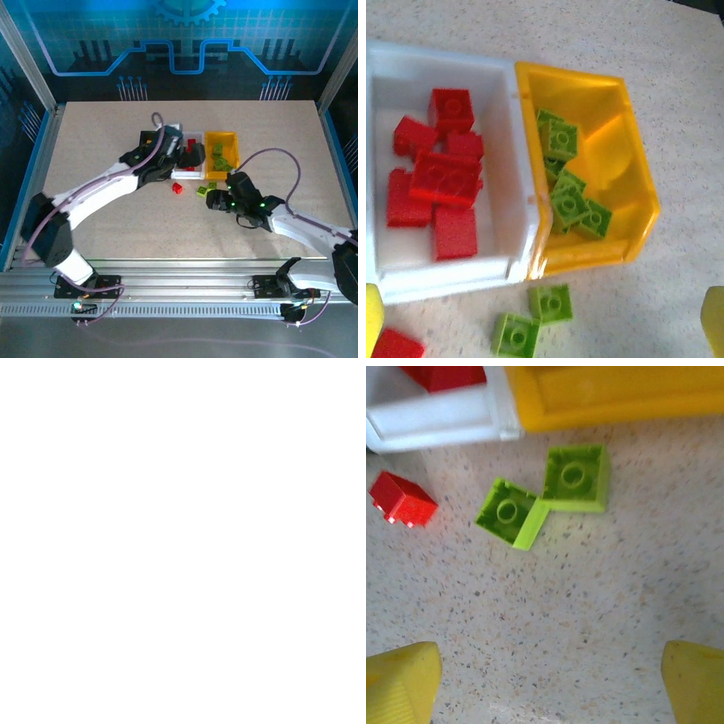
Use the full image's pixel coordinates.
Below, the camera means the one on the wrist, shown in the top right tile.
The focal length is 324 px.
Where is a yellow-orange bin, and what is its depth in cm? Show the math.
Pixel: (641, 196)
Edges: (580, 72), (600, 265)
Span in the image = sqrt((600 - 580)**2 + (265 - 72)**2) = 194 px
Real span ~ 18.1 cm
Depth = focal length * real span / span in the image = 324 * 18.1 / 194 = 30.2 cm
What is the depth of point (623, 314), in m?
0.33
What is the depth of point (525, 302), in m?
0.29
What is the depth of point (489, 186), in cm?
30.6
